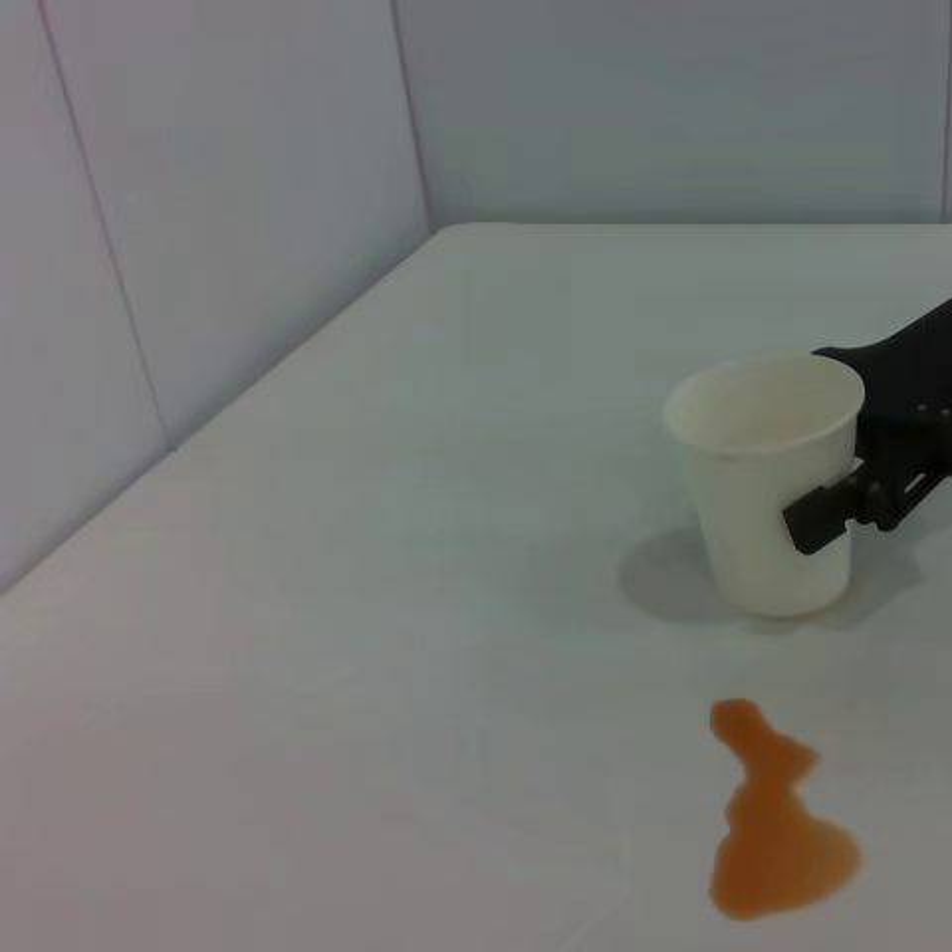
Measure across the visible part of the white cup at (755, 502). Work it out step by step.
Physical span ~ 10.0 cm
Opposite edges: (747, 611), (767, 356)
Span in pixels = sqrt((767 - 747)**2 + (611 - 356)**2) = 256 px
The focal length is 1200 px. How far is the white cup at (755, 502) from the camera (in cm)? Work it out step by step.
Depth = focal length * physical span / span in pixels = 1200 * 10.0 / 256 = 46.9 cm
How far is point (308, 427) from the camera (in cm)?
63.6
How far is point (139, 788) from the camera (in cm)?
40.2
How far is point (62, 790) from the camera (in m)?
0.40
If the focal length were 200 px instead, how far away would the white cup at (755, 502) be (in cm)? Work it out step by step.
Depth = focal length * physical span / span in pixels = 200 * 10.0 / 256 = 7.8 cm
